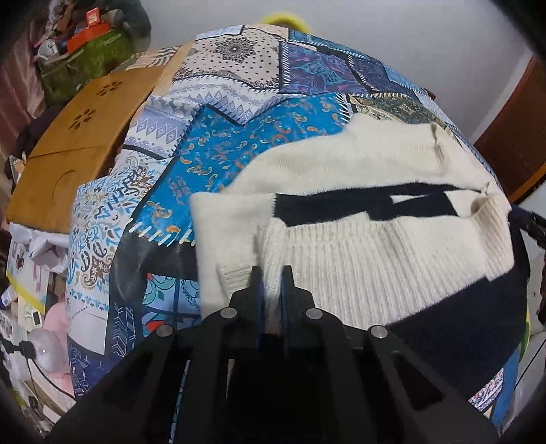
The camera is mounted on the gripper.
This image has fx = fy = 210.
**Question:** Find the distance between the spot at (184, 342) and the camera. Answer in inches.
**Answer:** 2.6 inches

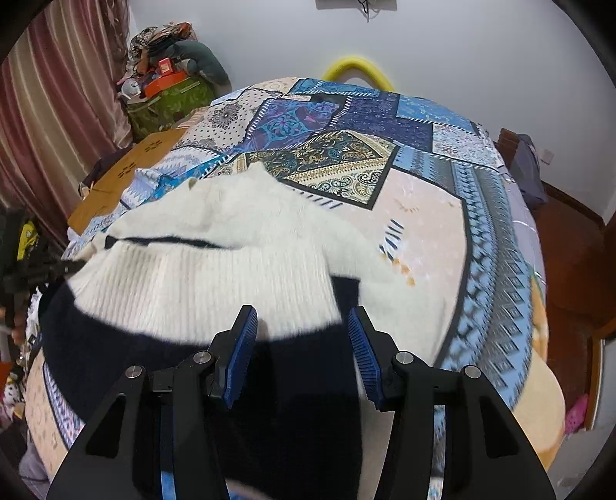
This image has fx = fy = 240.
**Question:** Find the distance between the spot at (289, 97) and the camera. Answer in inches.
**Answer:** 21.0 inches

